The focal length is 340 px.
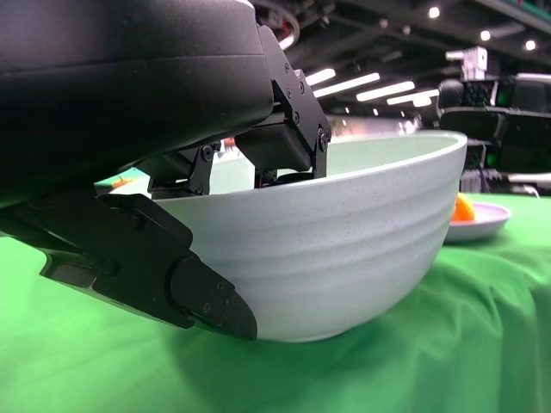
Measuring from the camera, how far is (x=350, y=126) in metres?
5.708

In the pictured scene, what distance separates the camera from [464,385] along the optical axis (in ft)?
0.617

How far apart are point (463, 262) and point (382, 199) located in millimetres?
210

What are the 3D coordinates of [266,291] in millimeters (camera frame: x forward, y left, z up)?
(145, 7, -36)

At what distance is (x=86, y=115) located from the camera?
6.5 cm

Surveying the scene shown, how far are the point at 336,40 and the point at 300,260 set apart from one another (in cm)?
556.0

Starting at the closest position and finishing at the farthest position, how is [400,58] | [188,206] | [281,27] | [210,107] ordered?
1. [210,107]
2. [188,206]
3. [281,27]
4. [400,58]

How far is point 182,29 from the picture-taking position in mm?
79

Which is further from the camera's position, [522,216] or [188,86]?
[522,216]

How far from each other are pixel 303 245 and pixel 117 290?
0.068 m

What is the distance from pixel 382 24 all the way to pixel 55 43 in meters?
5.636

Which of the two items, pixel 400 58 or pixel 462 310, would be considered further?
pixel 400 58

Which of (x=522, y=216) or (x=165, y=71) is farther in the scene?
(x=522, y=216)

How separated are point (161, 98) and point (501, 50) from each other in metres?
7.080

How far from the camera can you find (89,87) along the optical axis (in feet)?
0.212

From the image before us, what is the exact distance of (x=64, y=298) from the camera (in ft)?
0.858

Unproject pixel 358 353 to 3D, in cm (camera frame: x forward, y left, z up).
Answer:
(17.4, -4.0, -7.6)

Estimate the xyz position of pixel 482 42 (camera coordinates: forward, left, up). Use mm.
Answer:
(5338, -3243, 2662)

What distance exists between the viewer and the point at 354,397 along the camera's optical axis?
0.484 feet

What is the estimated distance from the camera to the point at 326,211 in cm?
12.8

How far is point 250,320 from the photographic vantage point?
0.144 metres

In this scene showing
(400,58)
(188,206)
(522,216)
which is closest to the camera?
(188,206)

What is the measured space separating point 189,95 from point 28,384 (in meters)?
0.171
